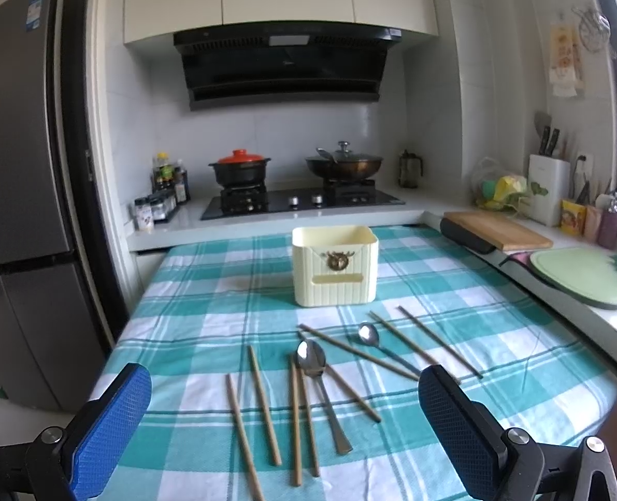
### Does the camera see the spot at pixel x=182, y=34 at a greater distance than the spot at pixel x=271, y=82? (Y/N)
N.

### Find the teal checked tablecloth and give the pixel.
x=203, y=306

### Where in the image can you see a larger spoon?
x=320, y=389

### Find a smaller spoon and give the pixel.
x=376, y=342

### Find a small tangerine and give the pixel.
Not in this picture.

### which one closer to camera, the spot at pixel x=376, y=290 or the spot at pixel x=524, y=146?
The spot at pixel x=376, y=290.

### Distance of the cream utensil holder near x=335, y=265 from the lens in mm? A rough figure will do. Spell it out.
Five hundred eighty-one millimetres.

